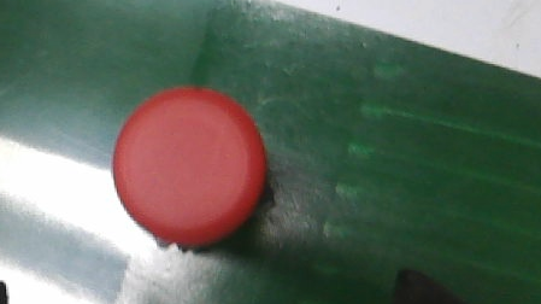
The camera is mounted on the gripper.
How wide do my fingers need to spread to hold the red button at pixel (192, 165)?

40 mm

Guess how far the red button at pixel (192, 165) is from the lens.

145 mm

